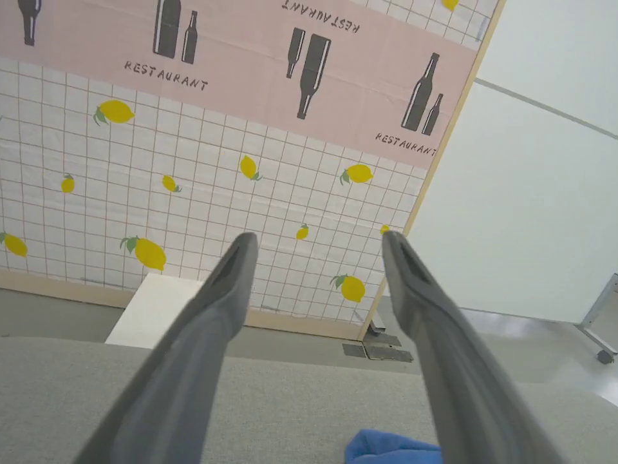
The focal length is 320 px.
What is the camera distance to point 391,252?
0.10 m

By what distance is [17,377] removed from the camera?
12.93 inches

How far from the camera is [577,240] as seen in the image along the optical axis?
1252 millimetres

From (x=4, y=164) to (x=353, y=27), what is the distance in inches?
34.36

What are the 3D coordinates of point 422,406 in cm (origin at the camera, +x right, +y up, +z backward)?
(16.0, -24.6, -44.5)

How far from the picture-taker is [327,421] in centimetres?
38.3

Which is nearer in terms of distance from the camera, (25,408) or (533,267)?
(25,408)

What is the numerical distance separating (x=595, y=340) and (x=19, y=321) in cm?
221.3

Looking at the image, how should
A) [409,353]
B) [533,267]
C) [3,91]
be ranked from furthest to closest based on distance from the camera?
1. [533,267]
2. [409,353]
3. [3,91]

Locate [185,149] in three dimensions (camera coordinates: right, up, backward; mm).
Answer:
(-298, 200, -739)

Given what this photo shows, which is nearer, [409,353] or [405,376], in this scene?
[405,376]

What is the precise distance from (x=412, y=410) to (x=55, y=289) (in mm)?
962

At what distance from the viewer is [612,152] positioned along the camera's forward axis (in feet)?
3.61

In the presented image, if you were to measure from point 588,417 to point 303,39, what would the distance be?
90.7 centimetres

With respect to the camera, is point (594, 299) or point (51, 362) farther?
point (594, 299)

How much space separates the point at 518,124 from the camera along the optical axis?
1.01m

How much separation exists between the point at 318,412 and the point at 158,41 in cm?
75.2

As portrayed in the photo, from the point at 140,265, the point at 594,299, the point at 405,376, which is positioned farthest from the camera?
the point at 594,299

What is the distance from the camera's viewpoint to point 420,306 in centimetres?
7.8

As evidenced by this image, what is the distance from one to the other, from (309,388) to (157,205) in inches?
23.67

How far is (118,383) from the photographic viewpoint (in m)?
0.35

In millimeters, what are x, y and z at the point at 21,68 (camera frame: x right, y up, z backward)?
(-614, 348, -620)

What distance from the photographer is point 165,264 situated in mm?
867
